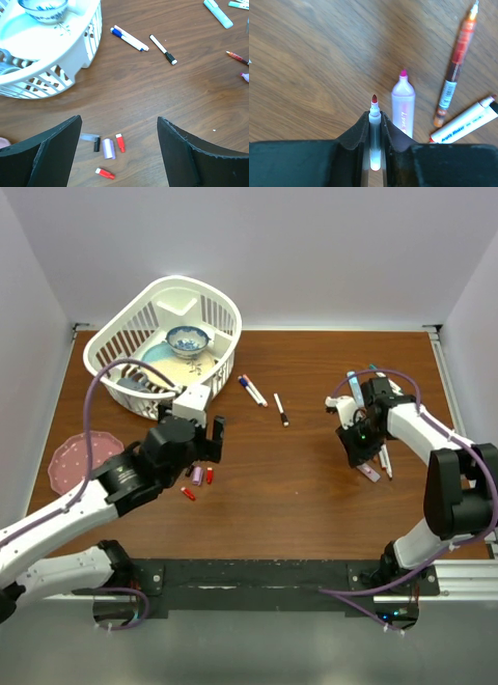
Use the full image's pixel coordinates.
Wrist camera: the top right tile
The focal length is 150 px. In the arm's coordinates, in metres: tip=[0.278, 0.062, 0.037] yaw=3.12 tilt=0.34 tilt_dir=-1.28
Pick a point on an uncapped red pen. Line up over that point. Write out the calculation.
Uncapped red pen: at (374, 105)
Spot straight below the gripper: (375, 114)
Error right in the picture ≈ 0.002 m
Error up in the picture ≈ 0.027 m
Picture right, in the arm's axes = (cos(yaw), sin(yaw)) = (cos(3.12), sin(3.12)) = (-1.000, 0.022)
Picture up, in the arm's axes = (-sin(yaw), cos(yaw)) = (-0.022, -1.000)
Move = error right × picture right + error up × picture up = 0.002 × (-1.000, 0.022) + 0.027 × (-0.022, -1.000) = (-0.003, -0.027) m
Goal = tip + move = (0.278, 0.062) + (-0.003, -0.027) = (0.275, 0.035) m
Length of the move = √((-0.003)² + (-0.027)²) = 0.027 m
Lined up before moving (within 0.02 m)? 0.027 ≥ 0.02, so no
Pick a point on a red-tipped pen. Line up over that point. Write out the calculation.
Red-tipped pen: at (374, 117)
Spot straight below the gripper: (375, 114)
Error right in the picture ≈ 0.003 m
Error up in the picture ≈ 0.019 m
Picture right, in the arm's axes = (cos(yaw), sin(yaw)) = (cos(3.12), sin(3.12)) = (-1.000, 0.022)
Picture up, in the arm's axes = (-sin(yaw), cos(yaw)) = (-0.022, -1.000)
Move = error right × picture right + error up × picture up = 0.003 × (-1.000, 0.022) + 0.019 × (-0.022, -1.000) = (-0.003, -0.019) m
Goal = tip + move = (0.278, 0.062) + (-0.003, -0.019) = (0.275, 0.043) m
Length of the move = √((-0.003)² + (-0.019)²) = 0.019 m
Lined up before moving (within 0.02 m)? 0.019 < 0.02, so yes
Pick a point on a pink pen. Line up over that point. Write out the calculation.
Pink pen: at (403, 105)
Spot straight below the gripper: (375, 114)
Error right in the picture ≈ 0.028 m
Error up in the picture ≈ 0.003 m
Picture right, in the arm's axes = (cos(yaw), sin(yaw)) = (cos(3.12), sin(3.12)) = (-1.000, 0.022)
Picture up, in the arm's axes = (-sin(yaw), cos(yaw)) = (-0.022, -1.000)
Move = error right × picture right + error up × picture up = 0.028 × (-1.000, 0.022) + 0.003 × (-0.022, -1.000) = (-0.028, -0.002) m
Goal = tip + move = (0.278, 0.062) + (-0.028, -0.002) = (0.250, 0.060) m
Length of the move = √((-0.028)² + (-0.002)²) = 0.028 m
Lined up before moving (within 0.02 m)? 0.028 ≥ 0.02, so no
